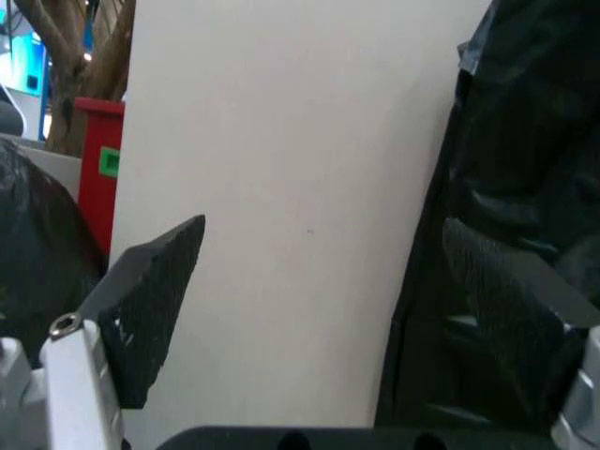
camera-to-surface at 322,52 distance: 38.7 cm.
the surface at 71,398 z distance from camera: 6.0 cm.
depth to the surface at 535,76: 30.5 cm.
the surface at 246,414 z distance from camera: 42.6 cm.
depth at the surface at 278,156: 40.0 cm.
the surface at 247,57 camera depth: 39.2 cm.
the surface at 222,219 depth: 41.0 cm.
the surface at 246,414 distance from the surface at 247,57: 36.4 cm.
